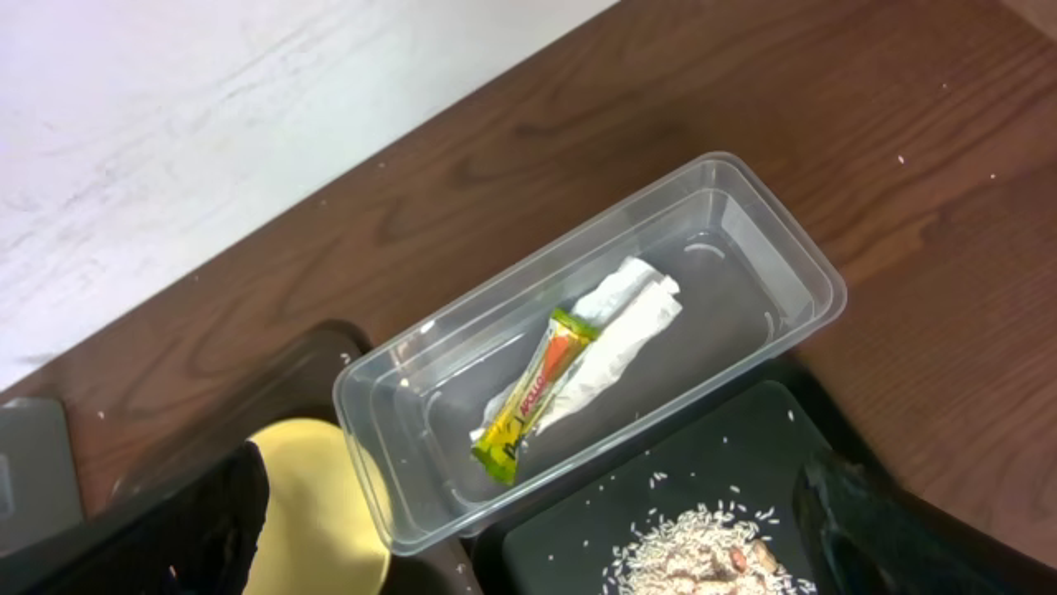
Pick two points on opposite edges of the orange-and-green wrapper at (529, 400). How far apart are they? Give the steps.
Real size ≈ 13.3 cm
Opposite edges: (489, 471), (576, 319)
Size in the image = √((576 − 489)² + (471 − 319)²) = 175 px
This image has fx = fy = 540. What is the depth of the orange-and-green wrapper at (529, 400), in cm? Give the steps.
Depth = focal length × real size / size in the image = 540 × 13.3 / 175 = 41.0 cm
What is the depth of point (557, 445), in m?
0.417
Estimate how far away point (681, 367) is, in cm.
41.1
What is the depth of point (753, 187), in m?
0.339
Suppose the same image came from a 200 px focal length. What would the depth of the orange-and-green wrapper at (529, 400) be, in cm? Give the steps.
Depth = focal length × real size / size in the image = 200 × 13.3 / 175 = 15.2 cm
